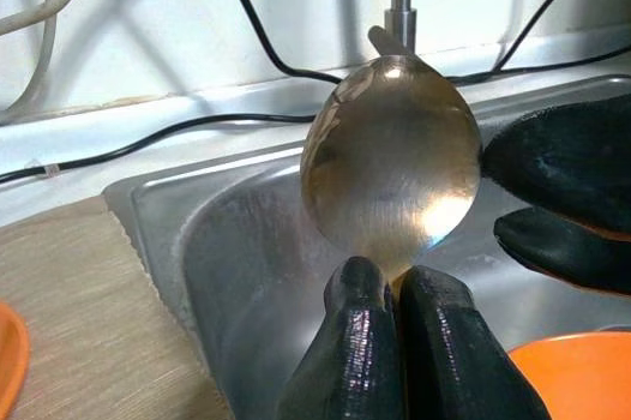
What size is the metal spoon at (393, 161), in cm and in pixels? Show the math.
Real span ≈ 5.1 cm
Edge pixels: (339, 247), (445, 79)
Apparent span = √((445 − 339)² + (247 − 79)²) = 199 px
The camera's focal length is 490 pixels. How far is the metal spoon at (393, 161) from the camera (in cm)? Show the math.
Distance from the camera = focal length × real span / apparent span = 490 × 5.1 / 199 = 12.6 cm
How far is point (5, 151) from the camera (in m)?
0.369
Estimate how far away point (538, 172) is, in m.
0.100
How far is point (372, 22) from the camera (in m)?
0.471
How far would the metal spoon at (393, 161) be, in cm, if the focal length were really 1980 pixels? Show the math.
Distance from the camera = focal length × real span / apparent span = 1980 × 5.1 / 199 = 50.7 cm
